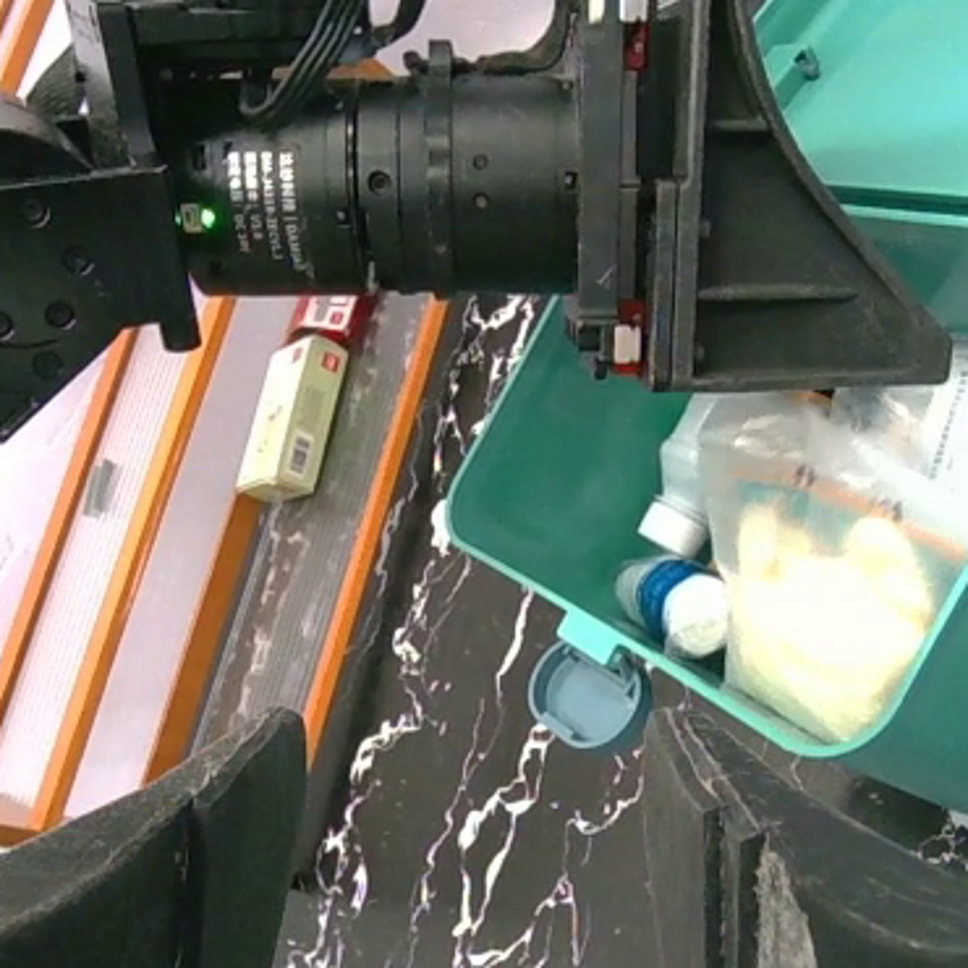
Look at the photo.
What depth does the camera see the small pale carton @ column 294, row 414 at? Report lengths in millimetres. 718 millimetres.
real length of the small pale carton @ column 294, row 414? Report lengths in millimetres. 119 millimetres.
